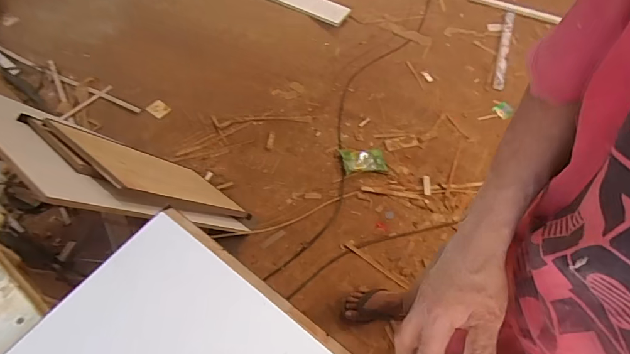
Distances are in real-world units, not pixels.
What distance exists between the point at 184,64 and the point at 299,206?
823 mm

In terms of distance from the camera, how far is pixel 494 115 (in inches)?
62.71

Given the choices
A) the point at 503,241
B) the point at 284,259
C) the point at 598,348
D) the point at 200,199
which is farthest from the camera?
the point at 284,259

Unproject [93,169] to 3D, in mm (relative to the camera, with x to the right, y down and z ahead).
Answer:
(-459, -15, 800)

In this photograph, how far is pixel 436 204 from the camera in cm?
137.3

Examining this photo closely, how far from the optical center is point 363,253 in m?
1.27

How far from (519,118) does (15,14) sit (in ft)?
7.20

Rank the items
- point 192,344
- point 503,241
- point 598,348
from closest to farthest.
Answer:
1. point 598,348
2. point 503,241
3. point 192,344

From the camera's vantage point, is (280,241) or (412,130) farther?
(412,130)

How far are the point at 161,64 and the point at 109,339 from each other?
1.45m

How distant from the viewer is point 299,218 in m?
1.34

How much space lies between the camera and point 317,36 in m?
1.80

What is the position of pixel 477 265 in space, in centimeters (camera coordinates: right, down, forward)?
(13.6, 7.4, 31.8)

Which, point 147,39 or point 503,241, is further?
point 147,39

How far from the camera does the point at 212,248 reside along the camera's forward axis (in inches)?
17.18

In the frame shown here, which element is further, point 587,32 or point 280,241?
point 280,241

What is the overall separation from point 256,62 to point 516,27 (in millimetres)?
1291

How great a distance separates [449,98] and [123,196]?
4.490 ft

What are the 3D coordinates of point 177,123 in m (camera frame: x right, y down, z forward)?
(-0.538, -0.208, 1.505)

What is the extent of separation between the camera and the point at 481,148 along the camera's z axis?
4.926 feet

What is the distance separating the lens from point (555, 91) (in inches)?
12.17

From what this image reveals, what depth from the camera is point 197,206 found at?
103.0 centimetres

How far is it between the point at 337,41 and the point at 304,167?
0.71 meters
